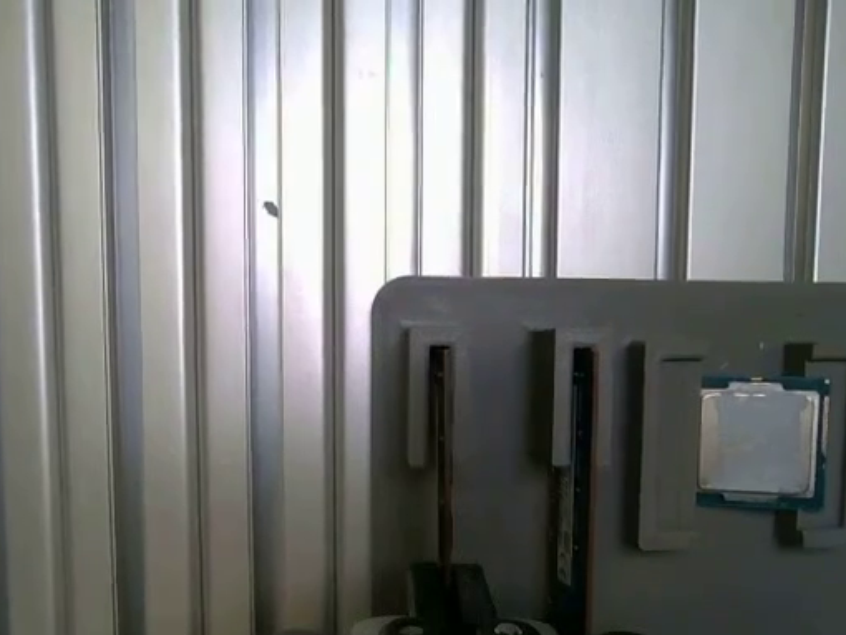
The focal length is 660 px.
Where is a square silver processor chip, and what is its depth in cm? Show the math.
Position in the image: (763, 426)
Opposite edges: (761, 506), (764, 380)
Span in the image = sqrt((764 - 761)**2 + (506 - 380)**2) = 126 px
Physical span ~ 3.5 cm
Distance = focal length * physical span / span in the image = 660 * 3.5 / 126 = 18.3 cm
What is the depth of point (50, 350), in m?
0.186
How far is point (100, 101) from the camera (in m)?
0.181
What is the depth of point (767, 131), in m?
0.189
